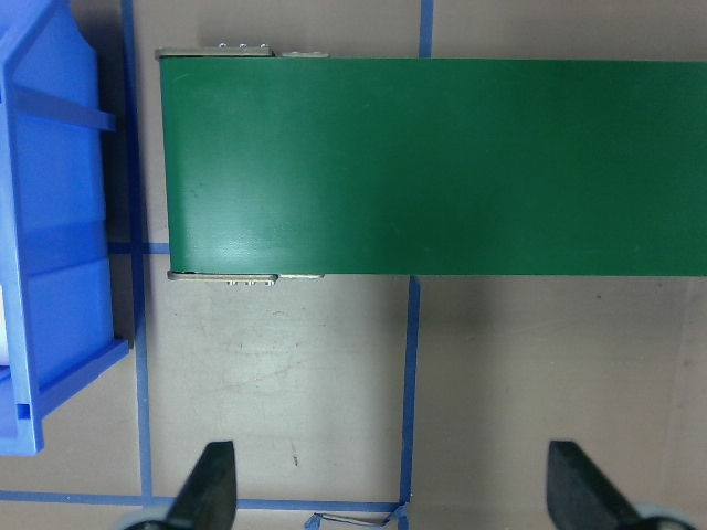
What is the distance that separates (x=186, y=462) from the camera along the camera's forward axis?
0.470 m

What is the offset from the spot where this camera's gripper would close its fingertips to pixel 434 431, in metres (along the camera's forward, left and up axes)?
(0.303, -0.058, -0.091)

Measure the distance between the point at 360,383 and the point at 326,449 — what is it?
0.233ft

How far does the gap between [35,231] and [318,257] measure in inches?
7.25

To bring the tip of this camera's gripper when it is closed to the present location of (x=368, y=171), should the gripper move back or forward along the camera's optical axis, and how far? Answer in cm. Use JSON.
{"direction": "forward", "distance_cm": 19.9}

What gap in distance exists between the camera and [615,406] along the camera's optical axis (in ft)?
1.506

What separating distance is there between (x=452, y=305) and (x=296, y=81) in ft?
0.734

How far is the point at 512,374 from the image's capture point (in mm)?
455

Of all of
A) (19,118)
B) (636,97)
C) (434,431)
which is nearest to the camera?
(19,118)

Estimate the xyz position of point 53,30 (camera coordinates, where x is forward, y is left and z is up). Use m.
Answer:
(0.340, 0.202, 0.158)

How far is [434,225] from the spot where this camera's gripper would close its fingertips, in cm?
22.6

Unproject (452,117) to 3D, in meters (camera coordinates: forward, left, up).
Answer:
(0.353, -0.066, 0.103)

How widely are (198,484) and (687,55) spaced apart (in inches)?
18.71

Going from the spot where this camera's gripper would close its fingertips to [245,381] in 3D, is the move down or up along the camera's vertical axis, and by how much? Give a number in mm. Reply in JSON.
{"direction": "down", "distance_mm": 45}

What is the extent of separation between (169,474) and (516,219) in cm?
38.0

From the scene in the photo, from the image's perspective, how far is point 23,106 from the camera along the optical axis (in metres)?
0.304

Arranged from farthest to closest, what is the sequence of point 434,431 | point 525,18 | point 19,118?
1. point 434,431
2. point 525,18
3. point 19,118

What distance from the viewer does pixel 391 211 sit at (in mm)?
363

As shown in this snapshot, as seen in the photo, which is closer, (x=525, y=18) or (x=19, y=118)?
(x=19, y=118)

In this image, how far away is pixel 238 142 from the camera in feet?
1.170

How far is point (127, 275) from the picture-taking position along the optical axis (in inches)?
17.40

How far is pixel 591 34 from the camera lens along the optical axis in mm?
408

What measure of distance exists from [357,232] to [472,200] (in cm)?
8.4

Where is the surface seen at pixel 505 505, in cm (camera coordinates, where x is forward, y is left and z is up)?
(47.5, -13.8, -22.1)

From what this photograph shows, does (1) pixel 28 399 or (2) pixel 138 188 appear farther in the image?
(2) pixel 138 188

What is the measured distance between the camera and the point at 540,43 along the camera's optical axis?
1.344 feet

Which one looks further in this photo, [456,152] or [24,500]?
[24,500]
